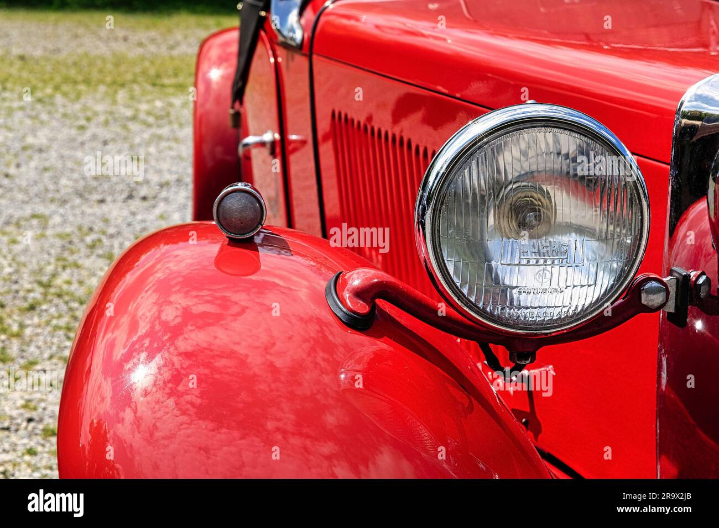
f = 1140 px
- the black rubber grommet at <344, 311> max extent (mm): 56
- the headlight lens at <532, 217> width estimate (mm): 200
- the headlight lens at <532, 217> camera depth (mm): 993
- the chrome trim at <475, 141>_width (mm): 195
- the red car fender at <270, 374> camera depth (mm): 1002
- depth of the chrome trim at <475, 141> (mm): 970
